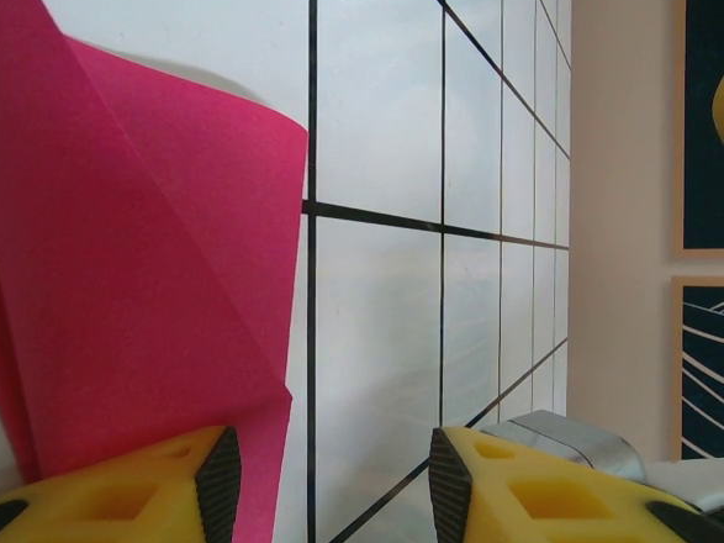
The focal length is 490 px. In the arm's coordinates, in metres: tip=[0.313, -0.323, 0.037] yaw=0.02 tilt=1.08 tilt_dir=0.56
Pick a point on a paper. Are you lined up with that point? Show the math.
Paper: at (120, 199)
Where the gripper would land if lowered vertically: (250, 430)
Gap right in the picture ≈ -0.031 m
Gap up in the picture ≈ 0.047 m
Picture right, in the arm's axes = (cos(yaw), sin(yaw)) = (cos(0.02), sin(0.02)) = (1.000, 0.020)
Picture up, in the arm's axes = (-sin(yaw), cos(yaw)) = (-0.020, 1.000)
Move = gap right × picture right + gap up × picture up = -0.031 × (1.000, 0.020) + 0.047 × (-0.020, 1.000) = (-0.032, 0.046) m
Target = tip + move = (0.313, -0.323) + (-0.032, 0.046) = (0.281, -0.277) m
Length of the move = √((-0.032)² + 0.046²) = 0.056 m
Lined up (within 0.02 m)? 0.056 ≥ 0.02, so no
